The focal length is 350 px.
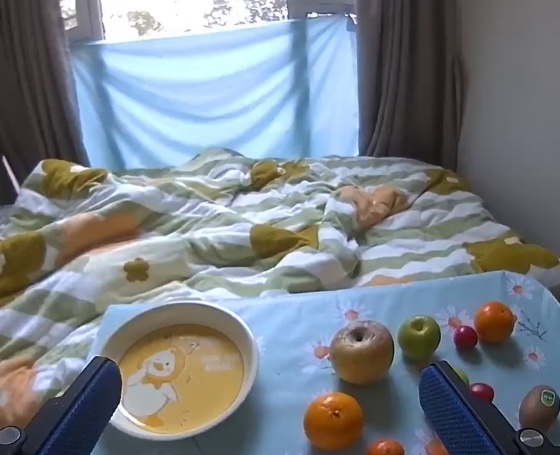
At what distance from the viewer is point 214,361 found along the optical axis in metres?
0.396

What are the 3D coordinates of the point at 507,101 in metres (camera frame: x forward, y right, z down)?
(1.013, 0.802, -0.466)

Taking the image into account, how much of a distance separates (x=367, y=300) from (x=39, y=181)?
1113 mm

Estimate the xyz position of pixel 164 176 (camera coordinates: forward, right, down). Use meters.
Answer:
(1.331, -0.448, -0.207)

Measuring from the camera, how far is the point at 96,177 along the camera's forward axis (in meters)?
1.032

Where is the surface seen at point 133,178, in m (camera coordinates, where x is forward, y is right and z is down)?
(1.238, -0.542, -0.191)

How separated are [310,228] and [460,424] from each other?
911 millimetres

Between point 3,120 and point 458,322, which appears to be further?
point 3,120

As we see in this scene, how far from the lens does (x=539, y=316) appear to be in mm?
417

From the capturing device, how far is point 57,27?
1074mm

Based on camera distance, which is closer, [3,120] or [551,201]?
[551,201]

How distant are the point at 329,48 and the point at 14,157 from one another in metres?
1.534

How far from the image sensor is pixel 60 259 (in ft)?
2.726

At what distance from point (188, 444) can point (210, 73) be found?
4.905 ft

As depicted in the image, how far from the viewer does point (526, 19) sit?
78.2cm

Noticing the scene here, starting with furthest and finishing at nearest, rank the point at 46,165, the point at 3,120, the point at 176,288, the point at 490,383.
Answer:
the point at 3,120 > the point at 46,165 > the point at 176,288 > the point at 490,383

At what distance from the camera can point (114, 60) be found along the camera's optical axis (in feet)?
4.473

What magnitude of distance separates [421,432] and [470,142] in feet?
4.378

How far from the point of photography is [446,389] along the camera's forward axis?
9.0 cm

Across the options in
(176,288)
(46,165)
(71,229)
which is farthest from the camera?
(46,165)

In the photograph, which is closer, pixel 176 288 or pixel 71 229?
pixel 176 288

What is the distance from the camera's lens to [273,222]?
1046 mm

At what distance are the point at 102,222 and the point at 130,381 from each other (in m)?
0.659
